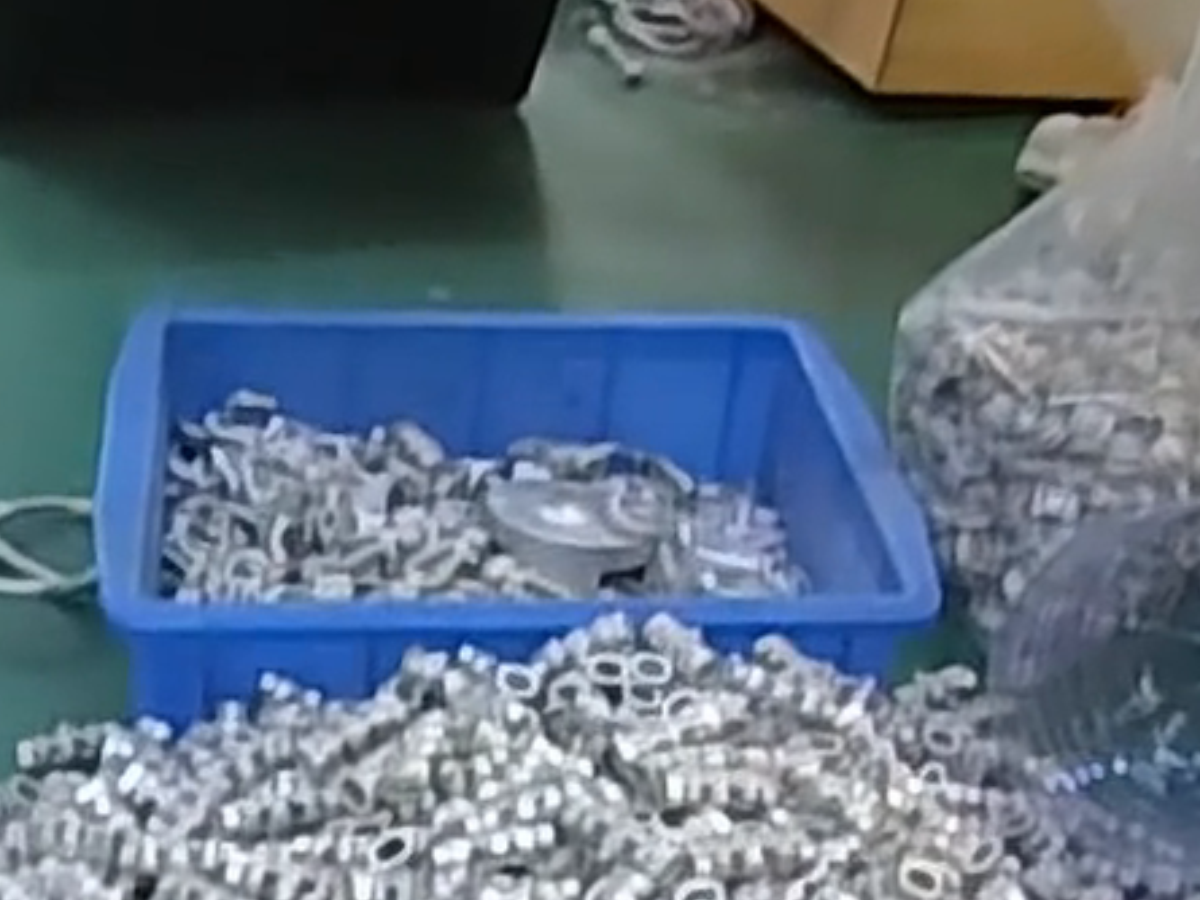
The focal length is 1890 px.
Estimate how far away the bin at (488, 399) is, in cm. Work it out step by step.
Opposite edges: (92, 525), (900, 472)
Physical size ≈ 26.4 cm
Apparent size = sqrt((900 - 92)^2 + (525 - 472)^2) = 810 px
Depth = focal length * physical size / apparent size = 1890 * 26.4 / 810 = 61.6 cm
